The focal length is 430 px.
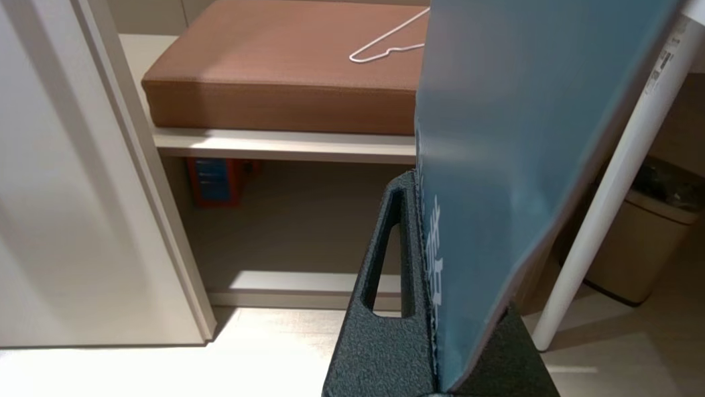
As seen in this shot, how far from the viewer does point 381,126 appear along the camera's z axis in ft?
2.447

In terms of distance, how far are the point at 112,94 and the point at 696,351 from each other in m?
1.209

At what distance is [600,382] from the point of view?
83.9cm

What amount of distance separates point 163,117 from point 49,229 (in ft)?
0.833

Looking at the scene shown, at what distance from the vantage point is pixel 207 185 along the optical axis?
3.646 ft

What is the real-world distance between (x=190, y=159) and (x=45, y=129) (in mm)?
461

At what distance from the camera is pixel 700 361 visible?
87.2 centimetres

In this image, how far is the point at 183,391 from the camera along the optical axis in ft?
2.774

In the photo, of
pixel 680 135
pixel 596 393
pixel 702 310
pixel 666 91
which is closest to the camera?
pixel 666 91

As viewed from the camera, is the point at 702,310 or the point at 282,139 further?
the point at 702,310

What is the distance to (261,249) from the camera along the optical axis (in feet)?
3.460

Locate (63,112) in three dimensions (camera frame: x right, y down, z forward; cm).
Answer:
(-37.8, -11.2, 59.0)

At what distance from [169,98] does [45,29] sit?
0.220 metres

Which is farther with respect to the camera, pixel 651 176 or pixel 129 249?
pixel 651 176

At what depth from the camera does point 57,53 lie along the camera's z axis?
0.542 m

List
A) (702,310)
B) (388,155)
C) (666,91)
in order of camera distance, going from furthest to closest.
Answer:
(702,310) > (388,155) > (666,91)

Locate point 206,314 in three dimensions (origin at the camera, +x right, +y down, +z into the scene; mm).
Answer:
(-295, 236, 886)

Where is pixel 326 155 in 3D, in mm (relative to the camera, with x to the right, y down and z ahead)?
(-42, -70, 725)

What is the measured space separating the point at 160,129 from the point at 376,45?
0.412 meters

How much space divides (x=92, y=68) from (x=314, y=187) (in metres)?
0.716

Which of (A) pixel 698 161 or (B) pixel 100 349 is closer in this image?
(B) pixel 100 349

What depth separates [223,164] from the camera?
1.067 metres

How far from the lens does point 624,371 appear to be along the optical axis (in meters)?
0.856
